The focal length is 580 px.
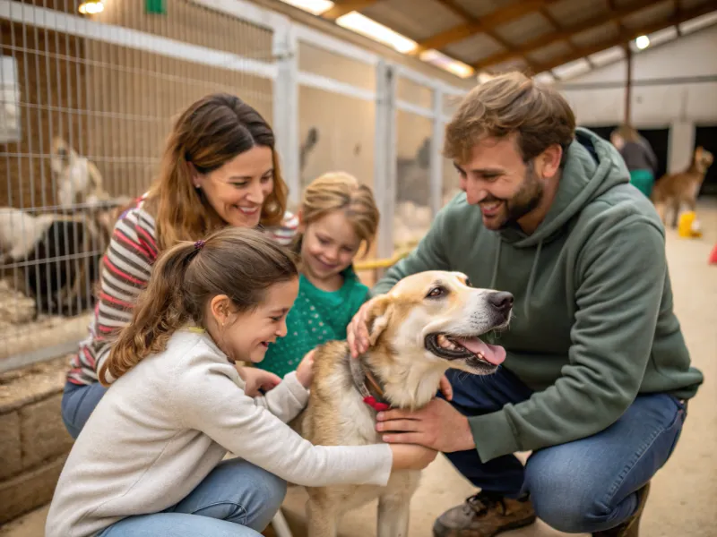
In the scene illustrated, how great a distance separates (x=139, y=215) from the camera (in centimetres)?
198

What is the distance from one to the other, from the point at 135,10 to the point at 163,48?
0.67ft

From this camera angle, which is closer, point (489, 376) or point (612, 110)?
point (489, 376)

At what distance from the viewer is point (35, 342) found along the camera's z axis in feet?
8.70

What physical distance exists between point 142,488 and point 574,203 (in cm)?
154

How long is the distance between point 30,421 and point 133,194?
1206 millimetres

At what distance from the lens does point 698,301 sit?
228 inches

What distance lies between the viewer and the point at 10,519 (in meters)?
2.25

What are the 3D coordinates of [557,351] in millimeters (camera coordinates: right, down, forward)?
(723, 300, 2117)

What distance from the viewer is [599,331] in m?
1.75

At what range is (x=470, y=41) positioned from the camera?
11000mm

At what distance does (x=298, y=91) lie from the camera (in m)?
4.13

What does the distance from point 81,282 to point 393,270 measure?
160cm

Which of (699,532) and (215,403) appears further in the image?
(699,532)

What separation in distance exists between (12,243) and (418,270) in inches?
71.6

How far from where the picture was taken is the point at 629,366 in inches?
67.4

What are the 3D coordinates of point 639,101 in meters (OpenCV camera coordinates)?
(7.84, -4.67, 16.31)

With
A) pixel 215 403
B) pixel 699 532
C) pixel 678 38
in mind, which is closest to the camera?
pixel 215 403

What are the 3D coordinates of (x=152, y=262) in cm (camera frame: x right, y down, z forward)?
(-68, -2, 194)

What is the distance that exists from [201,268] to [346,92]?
12.3 feet

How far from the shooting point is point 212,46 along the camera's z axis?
3.21m

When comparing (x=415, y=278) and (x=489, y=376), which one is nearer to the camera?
(x=415, y=278)

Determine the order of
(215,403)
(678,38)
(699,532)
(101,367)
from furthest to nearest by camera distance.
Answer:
(678,38) > (699,532) > (101,367) > (215,403)
